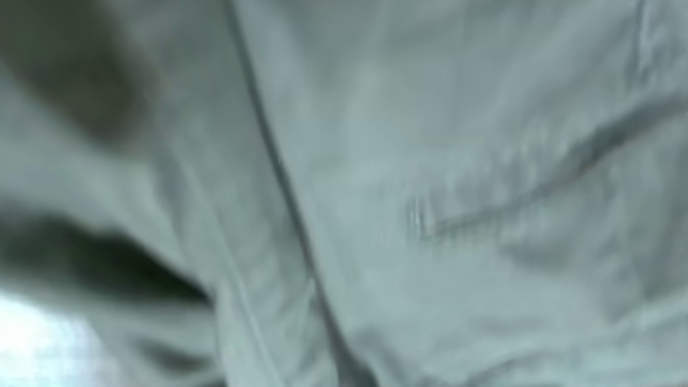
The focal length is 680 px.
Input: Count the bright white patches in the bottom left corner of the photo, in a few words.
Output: One bright patch
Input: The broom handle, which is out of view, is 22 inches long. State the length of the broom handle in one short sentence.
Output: The broom handle is 22 inches long.
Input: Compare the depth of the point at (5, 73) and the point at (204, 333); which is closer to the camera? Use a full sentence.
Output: Comparing the point at (5, 73) with the point at (204, 333), the nearer to the camera is the point at (5, 73).
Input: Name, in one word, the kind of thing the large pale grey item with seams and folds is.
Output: Clothing
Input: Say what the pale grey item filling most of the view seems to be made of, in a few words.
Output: Woven fabric
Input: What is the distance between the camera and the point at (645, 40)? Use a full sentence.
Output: The depth at the point at (645, 40) is 19.9 centimeters.
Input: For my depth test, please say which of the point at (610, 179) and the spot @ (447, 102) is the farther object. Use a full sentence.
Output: Of the point at (610, 179) and the spot @ (447, 102), the more distant from the viewpoint is the point at (610, 179).
